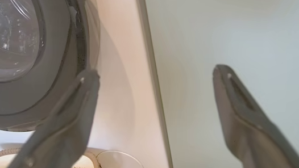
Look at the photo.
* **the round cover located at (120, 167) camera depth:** 24.8 inches
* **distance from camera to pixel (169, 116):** 20.1 inches
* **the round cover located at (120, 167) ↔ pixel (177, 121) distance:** 7.6 inches
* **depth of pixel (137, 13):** 15.6 inches
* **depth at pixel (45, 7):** 15.7 inches
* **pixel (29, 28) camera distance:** 19.0 inches
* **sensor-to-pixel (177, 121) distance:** 20.2 inches
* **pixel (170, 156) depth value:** 23.2 inches
